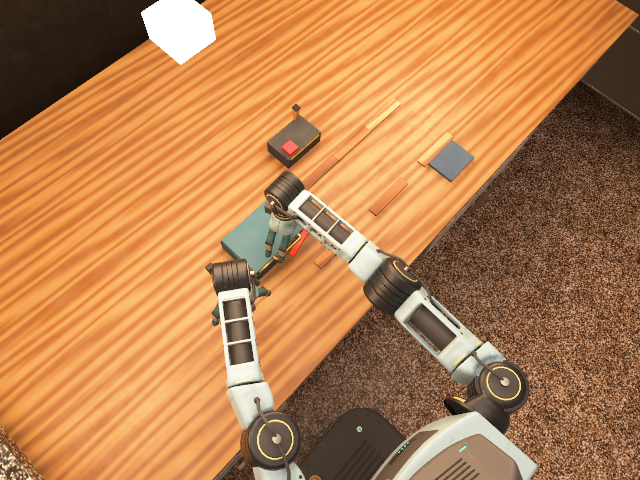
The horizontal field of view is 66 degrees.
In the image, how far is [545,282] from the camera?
2379 millimetres

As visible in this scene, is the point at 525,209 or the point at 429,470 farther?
the point at 525,209

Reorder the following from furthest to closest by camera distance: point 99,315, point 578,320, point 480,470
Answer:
point 578,320 → point 99,315 → point 480,470

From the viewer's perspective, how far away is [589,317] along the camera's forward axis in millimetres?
2324

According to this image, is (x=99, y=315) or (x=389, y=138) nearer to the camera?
(x=99, y=315)

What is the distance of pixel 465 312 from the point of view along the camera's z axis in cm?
229.9

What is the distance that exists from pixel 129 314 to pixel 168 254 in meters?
0.187

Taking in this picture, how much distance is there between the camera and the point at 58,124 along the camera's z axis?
1.495 metres

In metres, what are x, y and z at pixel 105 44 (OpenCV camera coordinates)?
(-0.824, -0.751, 1.901)

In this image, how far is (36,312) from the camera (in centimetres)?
127.7

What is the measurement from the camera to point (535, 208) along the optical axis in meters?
2.531

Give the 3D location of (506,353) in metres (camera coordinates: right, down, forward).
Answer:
(0.843, 0.513, 2.237)

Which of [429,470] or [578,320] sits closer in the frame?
[429,470]

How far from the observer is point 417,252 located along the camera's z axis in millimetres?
1402

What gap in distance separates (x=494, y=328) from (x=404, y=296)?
58.23 inches

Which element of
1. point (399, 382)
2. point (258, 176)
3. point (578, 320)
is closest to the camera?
point (258, 176)

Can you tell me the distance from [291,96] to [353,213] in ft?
1.478

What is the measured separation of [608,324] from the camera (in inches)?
91.20

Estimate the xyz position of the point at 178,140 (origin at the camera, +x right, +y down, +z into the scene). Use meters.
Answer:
(-0.428, -0.301, 1.498)

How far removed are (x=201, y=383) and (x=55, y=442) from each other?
35.5cm

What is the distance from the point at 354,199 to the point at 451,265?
1.098 m

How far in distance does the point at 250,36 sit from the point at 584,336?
76.61 inches

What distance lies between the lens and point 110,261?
1341mm
